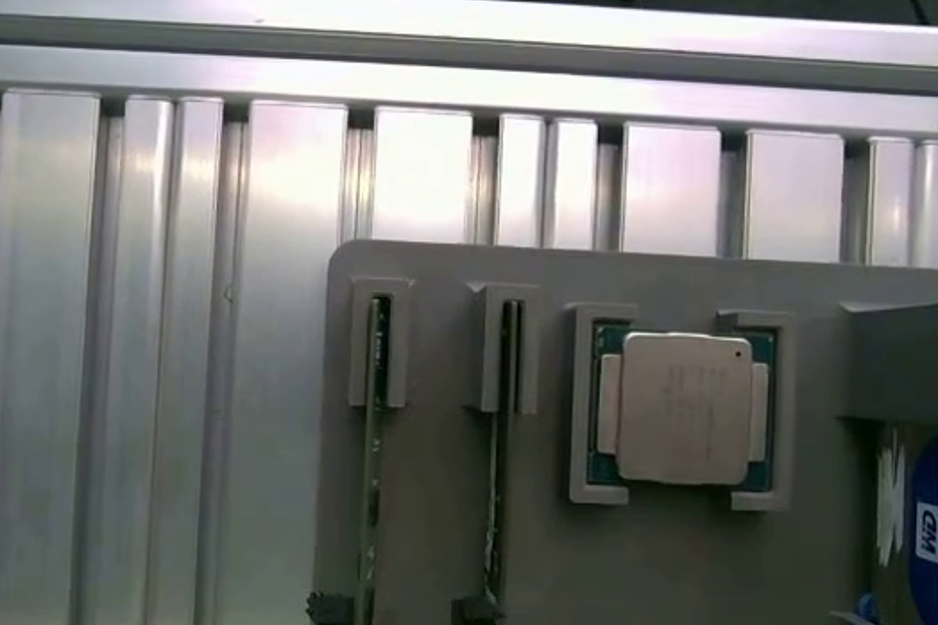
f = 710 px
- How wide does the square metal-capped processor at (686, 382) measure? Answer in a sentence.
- The true width of the square metal-capped processor at (686, 382) is 3.8 centimetres.
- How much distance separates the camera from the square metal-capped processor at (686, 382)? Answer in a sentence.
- The square metal-capped processor at (686, 382) sits 20.1 centimetres from the camera.
